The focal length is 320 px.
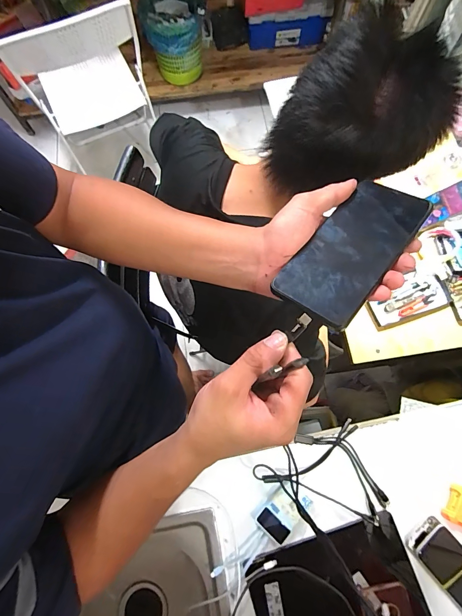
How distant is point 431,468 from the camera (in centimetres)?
59.7

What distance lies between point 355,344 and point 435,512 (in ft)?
1.129

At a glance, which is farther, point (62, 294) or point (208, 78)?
point (208, 78)

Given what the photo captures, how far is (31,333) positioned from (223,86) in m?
1.873

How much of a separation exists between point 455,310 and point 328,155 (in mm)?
583

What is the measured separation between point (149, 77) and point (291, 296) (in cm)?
183.5

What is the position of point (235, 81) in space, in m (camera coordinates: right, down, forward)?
(0.022, -1.176, 1.653)

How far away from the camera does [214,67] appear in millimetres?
1716

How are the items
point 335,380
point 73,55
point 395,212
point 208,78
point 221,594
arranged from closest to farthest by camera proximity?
point 395,212, point 221,594, point 73,55, point 335,380, point 208,78

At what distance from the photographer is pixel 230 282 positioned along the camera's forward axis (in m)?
0.323

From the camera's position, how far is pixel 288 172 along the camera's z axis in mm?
450

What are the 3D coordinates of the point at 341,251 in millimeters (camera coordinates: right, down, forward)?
(99, -51, 285)

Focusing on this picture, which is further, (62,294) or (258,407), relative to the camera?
(62,294)

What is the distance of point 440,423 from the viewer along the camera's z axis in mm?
616

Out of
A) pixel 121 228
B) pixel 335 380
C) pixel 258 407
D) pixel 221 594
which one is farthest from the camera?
pixel 335 380

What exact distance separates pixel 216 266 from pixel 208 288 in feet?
0.790

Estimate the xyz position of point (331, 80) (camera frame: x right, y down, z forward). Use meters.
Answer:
(0.115, -0.262, 0.367)

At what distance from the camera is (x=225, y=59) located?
5.667ft

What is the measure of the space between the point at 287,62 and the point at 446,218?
145.8cm

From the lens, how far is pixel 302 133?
0.399 meters

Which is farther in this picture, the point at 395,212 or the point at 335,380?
the point at 335,380

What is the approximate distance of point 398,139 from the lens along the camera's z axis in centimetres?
37.2

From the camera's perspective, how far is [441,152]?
2.627 feet
